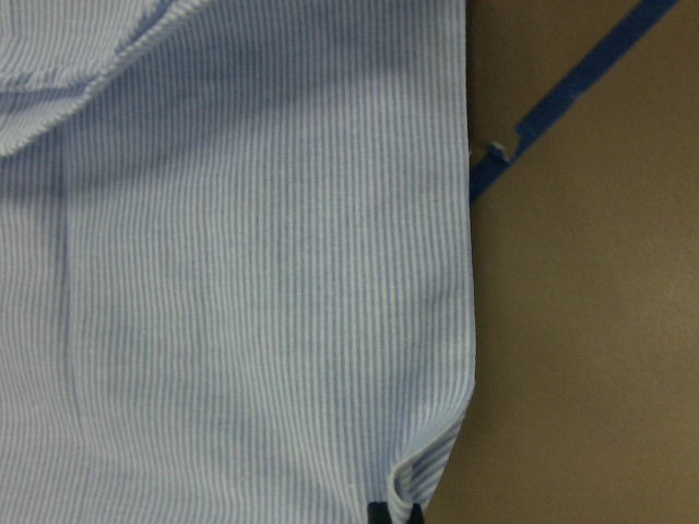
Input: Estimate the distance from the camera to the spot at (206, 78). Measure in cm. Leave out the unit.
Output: 20.1
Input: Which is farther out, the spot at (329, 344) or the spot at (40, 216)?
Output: spot at (40, 216)
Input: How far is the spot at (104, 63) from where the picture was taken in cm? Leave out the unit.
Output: 20.4
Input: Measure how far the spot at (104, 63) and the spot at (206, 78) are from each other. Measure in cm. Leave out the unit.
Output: 4.3
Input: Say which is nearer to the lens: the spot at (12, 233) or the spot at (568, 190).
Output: spot at (568, 190)
